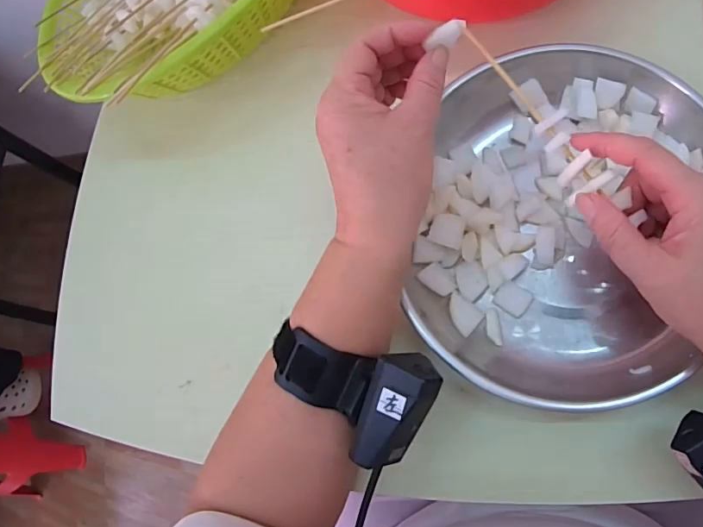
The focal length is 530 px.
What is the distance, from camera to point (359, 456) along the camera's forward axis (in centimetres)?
29.1

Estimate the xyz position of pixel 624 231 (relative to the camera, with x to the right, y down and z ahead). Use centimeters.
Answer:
(13.3, -1.5, 23.4)

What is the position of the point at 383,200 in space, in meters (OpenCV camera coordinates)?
(0.016, -0.031, 0.265)

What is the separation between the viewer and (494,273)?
1.114ft

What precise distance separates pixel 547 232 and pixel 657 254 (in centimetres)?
10.7

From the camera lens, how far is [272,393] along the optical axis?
0.983ft

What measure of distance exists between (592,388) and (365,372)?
13.8 cm

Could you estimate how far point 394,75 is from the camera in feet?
1.030

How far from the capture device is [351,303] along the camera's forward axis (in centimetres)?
28.4

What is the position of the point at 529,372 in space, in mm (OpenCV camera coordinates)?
(110, 70, 315)

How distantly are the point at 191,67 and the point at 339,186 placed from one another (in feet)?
0.688

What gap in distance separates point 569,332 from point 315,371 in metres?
0.168

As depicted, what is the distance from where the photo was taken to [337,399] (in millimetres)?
295

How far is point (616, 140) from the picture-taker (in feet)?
0.780

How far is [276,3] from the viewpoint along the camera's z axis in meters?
0.408

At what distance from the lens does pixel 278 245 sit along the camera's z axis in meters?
0.392
